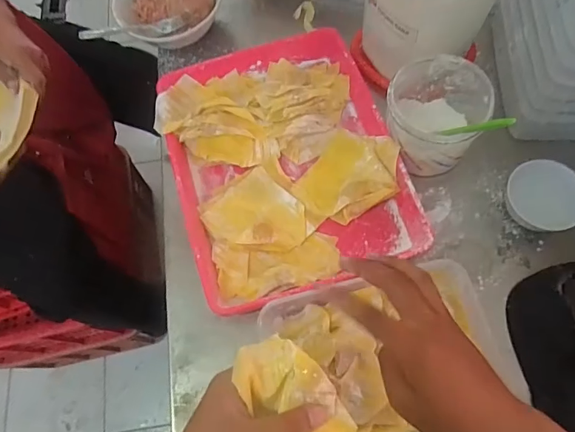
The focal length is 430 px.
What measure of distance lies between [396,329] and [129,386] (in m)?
1.26

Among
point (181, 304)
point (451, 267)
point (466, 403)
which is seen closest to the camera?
point (466, 403)

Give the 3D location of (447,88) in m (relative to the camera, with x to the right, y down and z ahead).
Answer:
(0.217, -0.173, 0.579)

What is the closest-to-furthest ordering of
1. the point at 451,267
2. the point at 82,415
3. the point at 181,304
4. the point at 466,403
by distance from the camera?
the point at 466,403, the point at 451,267, the point at 181,304, the point at 82,415

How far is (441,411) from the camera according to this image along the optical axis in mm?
302

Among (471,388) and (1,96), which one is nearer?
(471,388)

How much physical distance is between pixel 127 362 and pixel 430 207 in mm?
1148

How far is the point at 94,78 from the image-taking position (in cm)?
121.9

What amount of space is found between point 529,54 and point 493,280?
0.28 metres

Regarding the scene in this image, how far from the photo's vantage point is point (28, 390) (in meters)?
1.31

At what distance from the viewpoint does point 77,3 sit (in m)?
1.95

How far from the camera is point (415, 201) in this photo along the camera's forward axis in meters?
0.52

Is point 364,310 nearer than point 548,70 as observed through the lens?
Yes

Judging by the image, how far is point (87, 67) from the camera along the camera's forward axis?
3.905 feet

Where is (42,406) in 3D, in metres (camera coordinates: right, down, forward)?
(-0.739, 0.573, 1.289)

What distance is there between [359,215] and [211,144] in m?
0.22

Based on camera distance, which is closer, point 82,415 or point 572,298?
point 572,298

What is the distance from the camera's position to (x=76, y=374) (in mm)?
1320

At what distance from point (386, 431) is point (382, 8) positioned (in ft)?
1.66

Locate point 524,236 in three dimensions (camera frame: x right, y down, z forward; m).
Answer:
(0.306, 0.027, 0.551)

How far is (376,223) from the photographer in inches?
22.04

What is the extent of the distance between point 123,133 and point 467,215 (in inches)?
46.07

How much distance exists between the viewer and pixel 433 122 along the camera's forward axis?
2.040 ft
